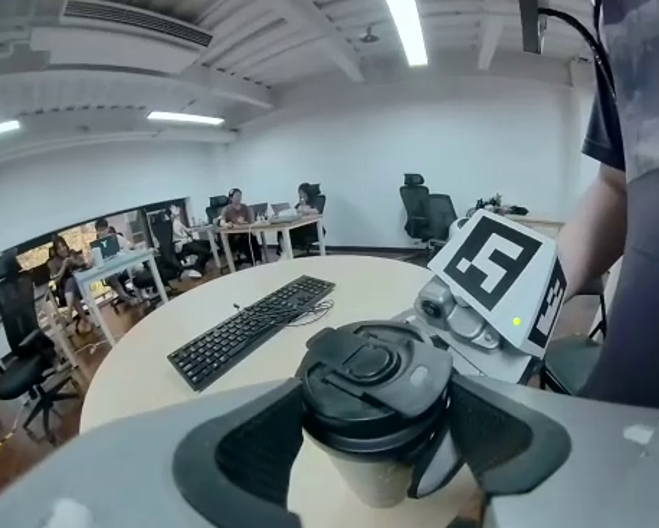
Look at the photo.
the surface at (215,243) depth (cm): 331
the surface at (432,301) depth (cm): 14
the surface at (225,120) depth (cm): 347
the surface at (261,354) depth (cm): 39
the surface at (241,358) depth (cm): 38
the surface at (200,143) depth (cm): 360
